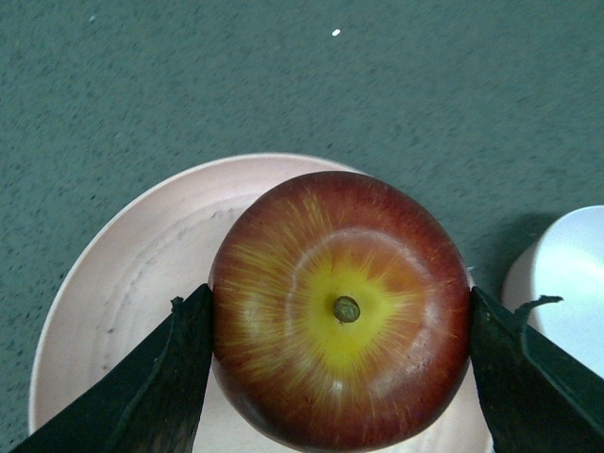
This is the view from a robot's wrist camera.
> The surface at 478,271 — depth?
244 millimetres.
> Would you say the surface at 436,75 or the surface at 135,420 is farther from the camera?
The surface at 436,75.
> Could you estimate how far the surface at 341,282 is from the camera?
91 millimetres.
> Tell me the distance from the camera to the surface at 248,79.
275 millimetres.
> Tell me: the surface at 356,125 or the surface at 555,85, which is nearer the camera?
The surface at 356,125.
